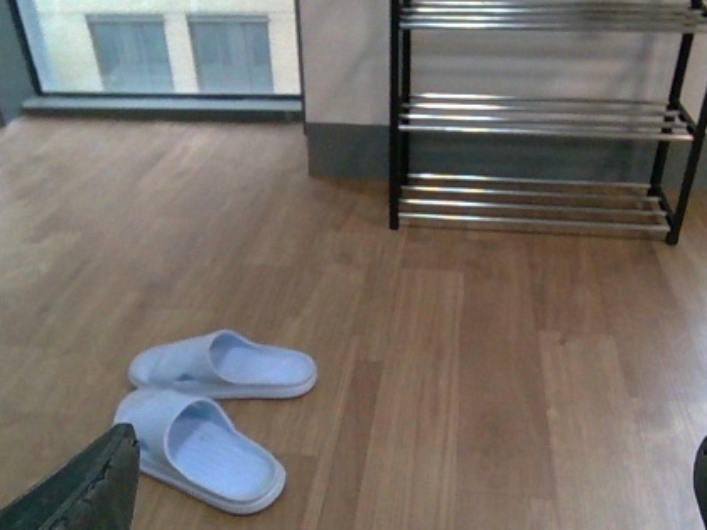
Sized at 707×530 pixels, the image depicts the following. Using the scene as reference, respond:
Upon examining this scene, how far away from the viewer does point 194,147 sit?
1.65 meters

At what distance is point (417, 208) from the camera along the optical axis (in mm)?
1300

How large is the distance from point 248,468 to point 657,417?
0.49m

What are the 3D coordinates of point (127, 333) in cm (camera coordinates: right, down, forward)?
(-33.1, 10.1, 98.3)

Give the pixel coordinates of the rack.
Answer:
(549,17)

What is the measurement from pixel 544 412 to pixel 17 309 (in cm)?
80.0

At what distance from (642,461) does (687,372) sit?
0.635ft

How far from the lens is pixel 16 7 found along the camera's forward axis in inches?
72.52

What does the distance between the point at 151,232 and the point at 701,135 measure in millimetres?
993

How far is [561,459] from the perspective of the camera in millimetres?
755

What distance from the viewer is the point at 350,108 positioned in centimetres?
133.7

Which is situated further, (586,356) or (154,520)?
(586,356)

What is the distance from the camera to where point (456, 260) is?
1154mm

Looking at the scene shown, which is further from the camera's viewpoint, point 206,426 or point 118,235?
point 118,235

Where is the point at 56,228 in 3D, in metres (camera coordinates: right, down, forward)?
(-0.562, -0.068, 1.281)

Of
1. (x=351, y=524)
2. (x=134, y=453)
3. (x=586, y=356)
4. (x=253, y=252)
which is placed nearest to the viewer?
(x=134, y=453)

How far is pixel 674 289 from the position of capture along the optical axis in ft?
3.47

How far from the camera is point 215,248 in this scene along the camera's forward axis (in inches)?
47.41
